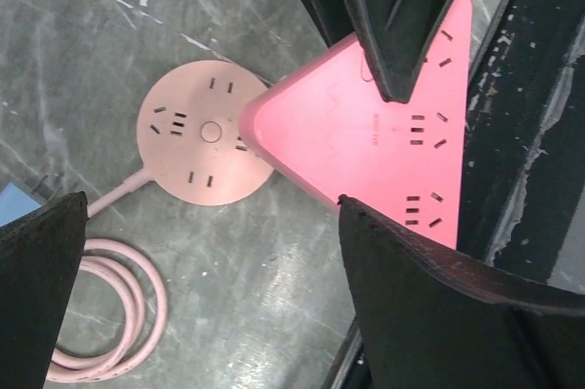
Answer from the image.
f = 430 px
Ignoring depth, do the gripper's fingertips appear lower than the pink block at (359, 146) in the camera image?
Yes.
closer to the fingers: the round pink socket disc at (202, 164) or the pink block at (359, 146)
The pink block.
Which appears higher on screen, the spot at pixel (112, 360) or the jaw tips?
The jaw tips.
